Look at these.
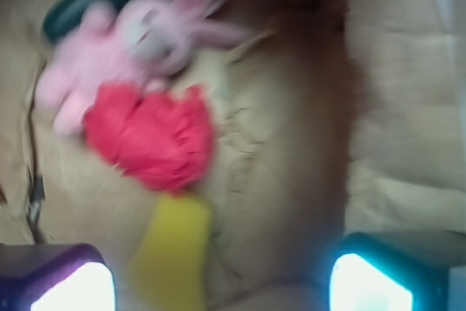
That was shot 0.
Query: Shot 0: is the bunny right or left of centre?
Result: left
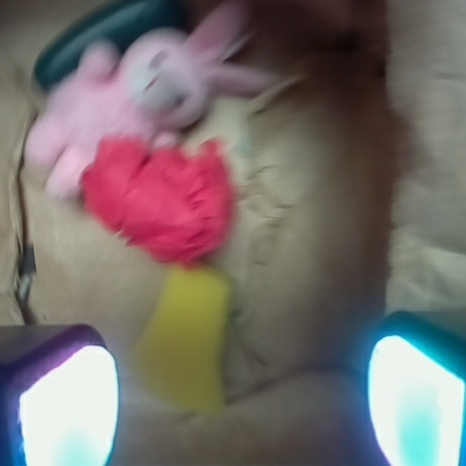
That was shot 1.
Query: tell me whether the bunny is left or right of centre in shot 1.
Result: left
